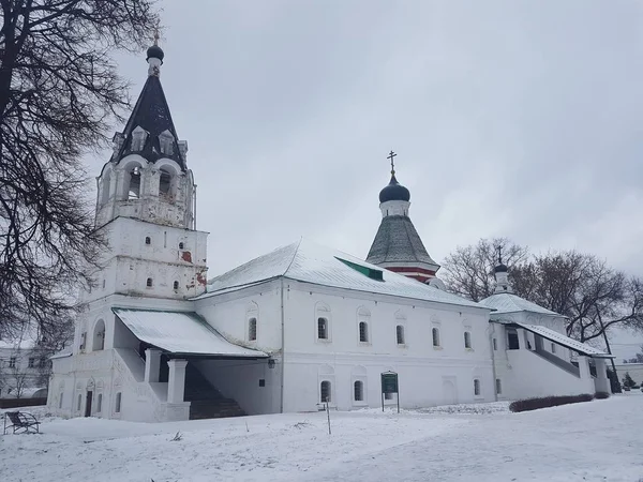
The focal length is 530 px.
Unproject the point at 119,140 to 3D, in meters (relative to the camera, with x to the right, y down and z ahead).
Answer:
(-10.11, -5.02, 26.77)

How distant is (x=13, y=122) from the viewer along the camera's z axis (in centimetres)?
877

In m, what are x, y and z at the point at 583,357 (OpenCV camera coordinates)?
(15.12, 6.71, 30.86)

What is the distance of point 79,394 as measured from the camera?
25.0 m

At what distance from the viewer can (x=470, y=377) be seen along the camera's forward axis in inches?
1187

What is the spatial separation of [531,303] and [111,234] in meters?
28.1

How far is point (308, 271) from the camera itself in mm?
24500

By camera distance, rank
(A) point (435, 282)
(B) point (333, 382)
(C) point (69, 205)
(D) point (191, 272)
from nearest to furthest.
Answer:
(C) point (69, 205)
(B) point (333, 382)
(D) point (191, 272)
(A) point (435, 282)

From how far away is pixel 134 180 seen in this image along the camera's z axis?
89.5ft

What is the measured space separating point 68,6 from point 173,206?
18.6 meters

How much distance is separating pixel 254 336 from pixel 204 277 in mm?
5868

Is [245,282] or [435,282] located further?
[435,282]

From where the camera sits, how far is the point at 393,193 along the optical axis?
135 feet

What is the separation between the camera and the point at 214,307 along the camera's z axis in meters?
25.9

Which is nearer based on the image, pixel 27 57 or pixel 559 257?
pixel 27 57

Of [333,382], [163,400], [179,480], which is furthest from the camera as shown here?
[333,382]

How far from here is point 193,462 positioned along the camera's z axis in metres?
9.49

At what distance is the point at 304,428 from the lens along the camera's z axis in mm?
13641

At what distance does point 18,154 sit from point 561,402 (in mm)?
22733

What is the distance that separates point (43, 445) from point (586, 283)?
142ft

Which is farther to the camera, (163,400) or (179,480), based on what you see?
(163,400)

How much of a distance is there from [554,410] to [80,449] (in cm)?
1565

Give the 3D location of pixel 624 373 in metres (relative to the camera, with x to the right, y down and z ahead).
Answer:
(31.28, 13.67, 55.25)
